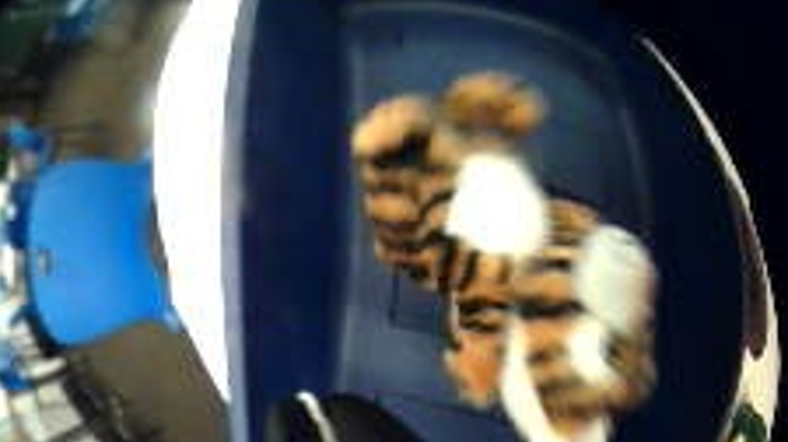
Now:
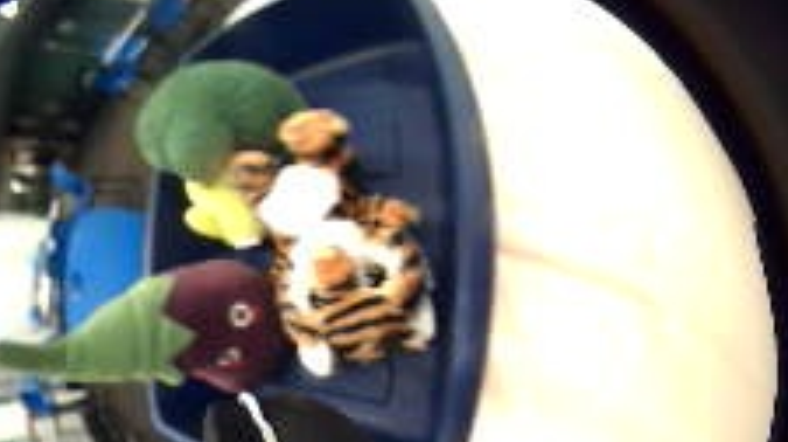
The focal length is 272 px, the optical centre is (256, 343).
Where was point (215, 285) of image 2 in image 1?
moved
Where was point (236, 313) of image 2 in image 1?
moved
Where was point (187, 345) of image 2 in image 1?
moved
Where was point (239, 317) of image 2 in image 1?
moved
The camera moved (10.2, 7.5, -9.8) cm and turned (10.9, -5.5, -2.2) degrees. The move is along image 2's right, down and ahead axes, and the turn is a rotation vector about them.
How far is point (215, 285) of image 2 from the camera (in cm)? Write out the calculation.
In image 1: it moved, so can't triangulate
Estimated depth ≈ 20.2 cm
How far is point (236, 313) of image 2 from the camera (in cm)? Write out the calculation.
In image 1: it moved, so can't triangulate
Estimated depth ≈ 20.7 cm
